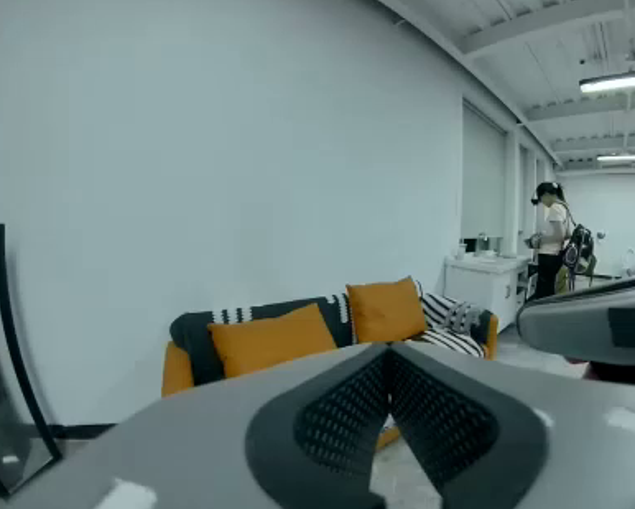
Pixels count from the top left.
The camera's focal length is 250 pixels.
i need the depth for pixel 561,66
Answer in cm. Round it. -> 130 cm
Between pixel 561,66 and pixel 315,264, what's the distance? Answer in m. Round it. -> 3.14 m
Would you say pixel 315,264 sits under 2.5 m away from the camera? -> yep
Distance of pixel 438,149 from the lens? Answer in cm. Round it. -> 181 cm
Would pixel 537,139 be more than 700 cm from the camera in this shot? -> nope
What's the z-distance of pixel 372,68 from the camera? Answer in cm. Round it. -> 143 cm
